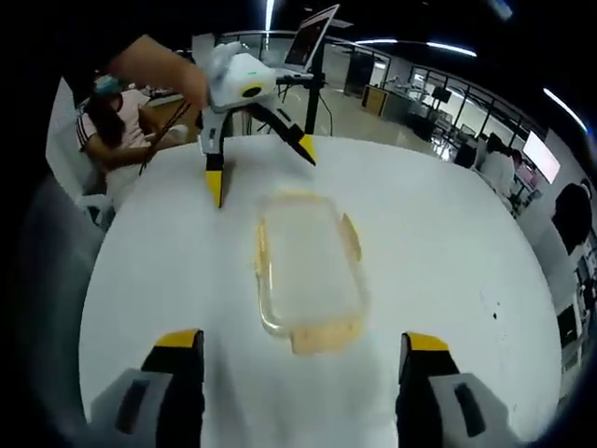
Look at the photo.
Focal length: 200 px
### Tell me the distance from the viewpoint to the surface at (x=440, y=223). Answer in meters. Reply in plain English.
The surface at (x=440, y=223) sits about 0.287 meters away.

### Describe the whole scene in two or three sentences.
A clear rectangular container with yellowish latches sits on a white table, with the yellow-tipped jaws of a gripper at the bottom edge of the view. Another gripper with yellow-tipped fingers is held over the far side of the table. Behind it is an office-like room with people seated, screens and ceiling lights.

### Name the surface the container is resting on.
A white table

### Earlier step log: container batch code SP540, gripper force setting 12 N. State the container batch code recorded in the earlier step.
SP540

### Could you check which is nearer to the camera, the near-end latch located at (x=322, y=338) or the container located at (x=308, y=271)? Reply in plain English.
The near-end latch, it seems.

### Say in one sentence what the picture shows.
A wide-angle view from a gripper shows a clear container on a white table, with a second yellow-tipped gripper on the far side and an office in the background.

